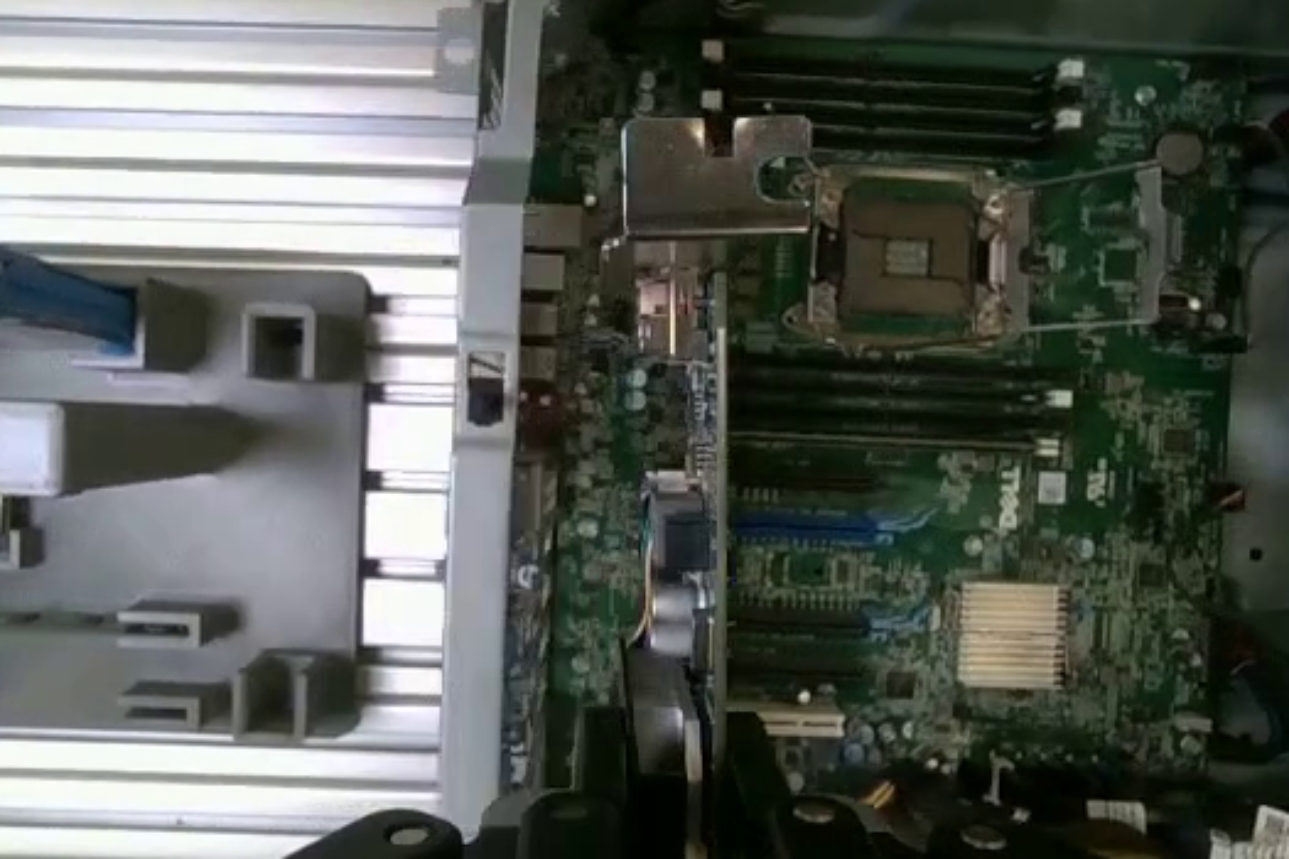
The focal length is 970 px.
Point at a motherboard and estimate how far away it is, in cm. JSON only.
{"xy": [978, 369], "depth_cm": 40.5}
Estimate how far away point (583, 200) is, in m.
0.405
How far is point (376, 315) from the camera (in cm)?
42.8
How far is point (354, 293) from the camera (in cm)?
42.4
